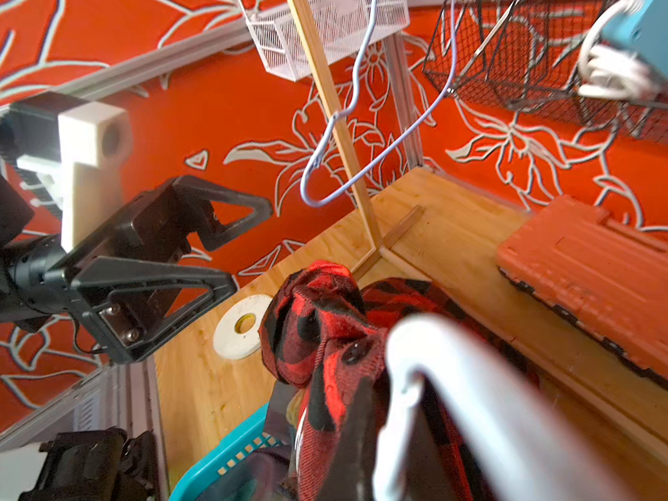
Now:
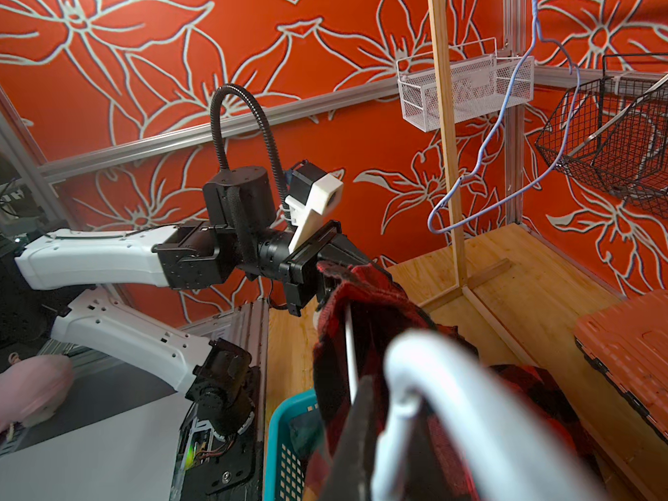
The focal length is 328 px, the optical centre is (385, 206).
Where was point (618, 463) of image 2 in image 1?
[562, 378]
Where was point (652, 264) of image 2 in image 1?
[548, 173]
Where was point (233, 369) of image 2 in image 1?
[94, 465]
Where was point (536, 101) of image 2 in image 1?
[414, 27]
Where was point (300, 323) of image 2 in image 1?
[198, 353]
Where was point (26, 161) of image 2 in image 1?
out of view
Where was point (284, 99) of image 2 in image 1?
[80, 69]
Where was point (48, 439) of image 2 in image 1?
out of view
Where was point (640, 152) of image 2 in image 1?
[524, 62]
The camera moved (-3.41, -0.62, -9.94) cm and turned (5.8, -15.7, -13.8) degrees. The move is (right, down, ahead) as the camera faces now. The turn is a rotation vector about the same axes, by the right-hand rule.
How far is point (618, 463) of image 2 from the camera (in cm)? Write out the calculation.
Same point in image 1: (562, 378)
Lens distortion: small, but non-square pixels can throw off triangulation
Estimated depth ≈ 42.7 cm
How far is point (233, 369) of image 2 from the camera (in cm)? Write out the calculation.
Same point in image 1: (94, 465)
Lens distortion: small, but non-square pixels can throw off triangulation
Estimated depth ≈ 52.6 cm
